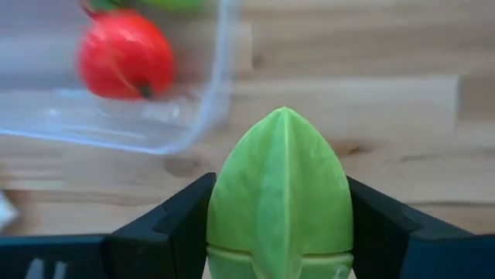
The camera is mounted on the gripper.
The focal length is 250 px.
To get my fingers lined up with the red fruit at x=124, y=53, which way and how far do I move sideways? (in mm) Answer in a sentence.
The TCP must translate sideways to align with the red fruit at x=124, y=53, by 95 mm left.
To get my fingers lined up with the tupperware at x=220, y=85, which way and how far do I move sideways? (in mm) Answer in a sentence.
The TCP must translate sideways to align with the tupperware at x=220, y=85, by 33 mm left.
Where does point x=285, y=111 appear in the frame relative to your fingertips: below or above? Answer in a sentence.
Point x=285, y=111 appears above the fingertips in the frame.
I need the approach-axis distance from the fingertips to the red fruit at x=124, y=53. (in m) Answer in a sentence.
The approach depth from the fingertips to the red fruit at x=124, y=53 is about 0.079 m.
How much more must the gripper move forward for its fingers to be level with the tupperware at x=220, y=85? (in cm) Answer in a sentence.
Looking down the gripper's axis, the fingertips are behind the tupperware at x=220, y=85 by 9.8 cm.
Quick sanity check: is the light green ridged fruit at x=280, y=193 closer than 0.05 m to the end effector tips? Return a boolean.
True
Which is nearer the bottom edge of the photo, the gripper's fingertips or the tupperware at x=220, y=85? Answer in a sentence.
The gripper's fingertips are closer to the bottom edge than the tupperware at x=220, y=85.
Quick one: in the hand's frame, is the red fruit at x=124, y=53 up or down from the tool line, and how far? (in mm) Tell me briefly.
Move 52 mm up.
